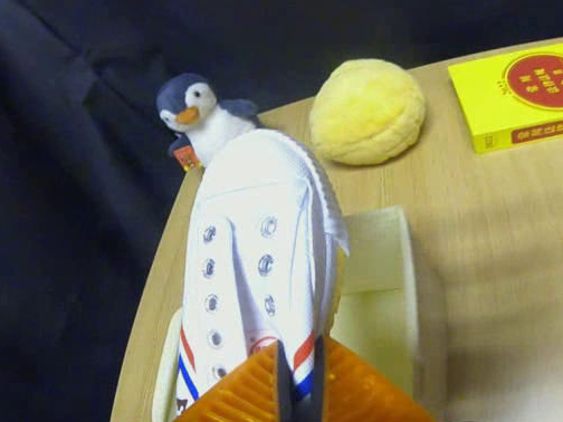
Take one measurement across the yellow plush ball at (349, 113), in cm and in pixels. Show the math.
Real size ≈ 16.0 cm
Opposite edges: (308, 113), (426, 113)
Size in pixels = 426 - 308 = 118 px
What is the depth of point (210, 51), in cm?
80.3
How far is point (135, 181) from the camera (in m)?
0.99
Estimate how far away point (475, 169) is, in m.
0.44
